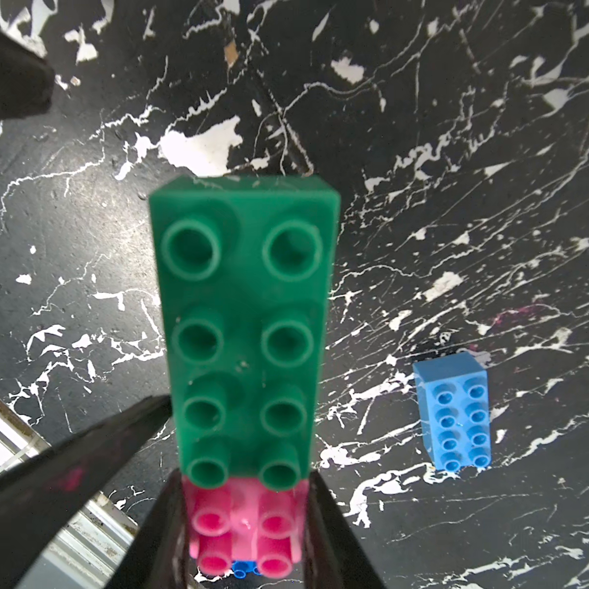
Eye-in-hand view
sideways offset of the light blue brick at (450, 377) from fingertips (centimeters) = 11.0 right
the light blue brick at (450, 377) offset from the jaw tips along pointing direction (centimeters) = 8.2
jaw tip to the pink brick at (244, 520) distance (centimeters) = 1.2
